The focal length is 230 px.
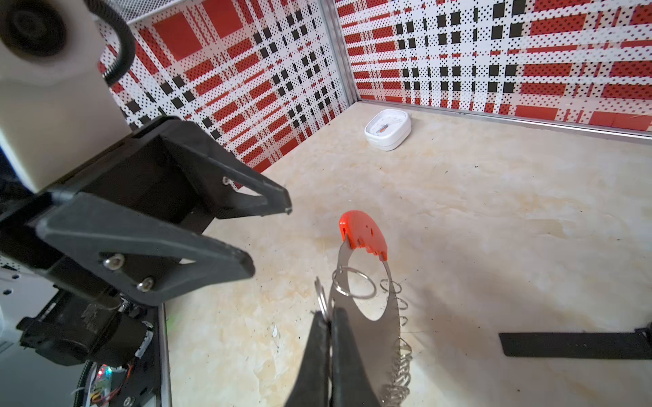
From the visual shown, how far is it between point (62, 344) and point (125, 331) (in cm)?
6.2

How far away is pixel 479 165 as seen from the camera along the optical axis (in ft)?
1.330

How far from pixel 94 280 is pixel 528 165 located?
20.43 inches

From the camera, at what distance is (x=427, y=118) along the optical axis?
56.0cm

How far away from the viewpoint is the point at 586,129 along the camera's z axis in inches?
15.79

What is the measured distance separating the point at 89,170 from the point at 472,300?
1.147 ft

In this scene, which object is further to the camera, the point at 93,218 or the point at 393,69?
the point at 393,69

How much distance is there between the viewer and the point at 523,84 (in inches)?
17.98

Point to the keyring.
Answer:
[372, 288]

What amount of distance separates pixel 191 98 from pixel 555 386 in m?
0.766

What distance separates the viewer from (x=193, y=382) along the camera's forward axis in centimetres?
31.9

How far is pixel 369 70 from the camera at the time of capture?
72.3cm

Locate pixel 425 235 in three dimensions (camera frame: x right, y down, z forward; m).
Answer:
(0.145, 0.053, 0.348)

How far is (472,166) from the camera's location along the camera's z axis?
40.8 cm

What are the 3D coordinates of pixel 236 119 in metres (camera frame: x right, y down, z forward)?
(-0.266, -0.210, 0.647)

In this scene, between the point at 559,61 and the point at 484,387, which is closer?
the point at 484,387

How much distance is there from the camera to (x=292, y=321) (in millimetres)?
329

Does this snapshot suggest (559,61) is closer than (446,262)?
No
